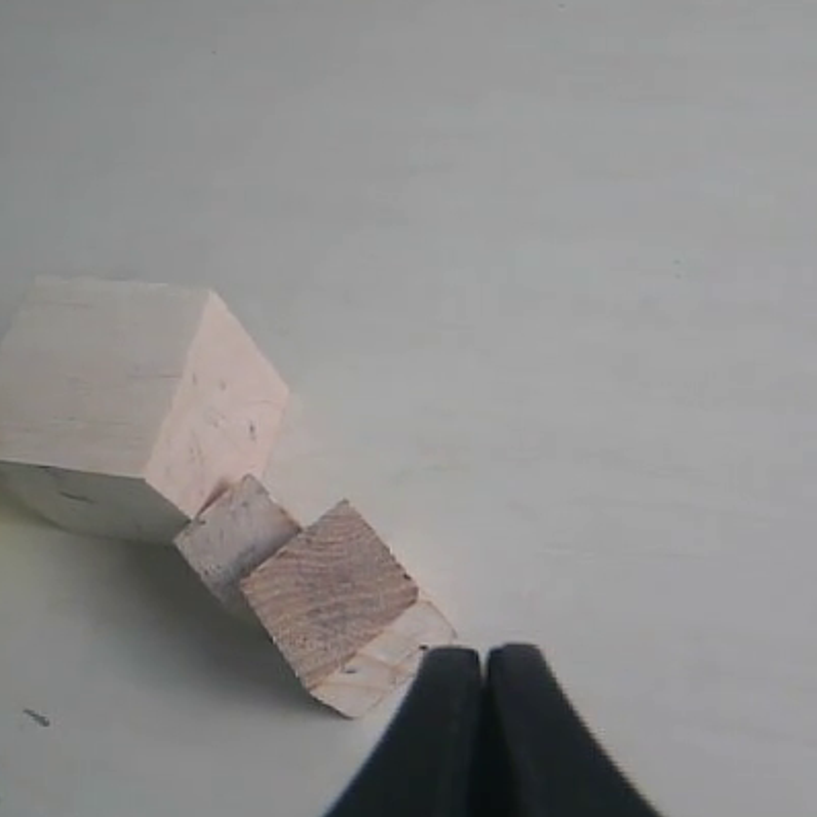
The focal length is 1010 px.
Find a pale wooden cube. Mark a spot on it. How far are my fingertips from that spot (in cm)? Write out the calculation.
Where the fingertips would meet: pixel (484, 724), depth ≈ 12.0 cm
Pale wooden cube: pixel (130, 403), depth ≈ 36.0 cm
Ahead = object depth − fingertip depth = 36.0 − 12.0 = 24.0 cm
Right of the fingertips ≈ -12.3 cm
Down from the fingertips ≈ -4.7 cm
Total distance = √(ahead² + right² + down²) = √(24.0² + (-12.3)² + (-4.7)²) = 27.4 cm
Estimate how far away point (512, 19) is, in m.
0.520
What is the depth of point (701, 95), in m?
0.471
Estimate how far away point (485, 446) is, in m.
0.412
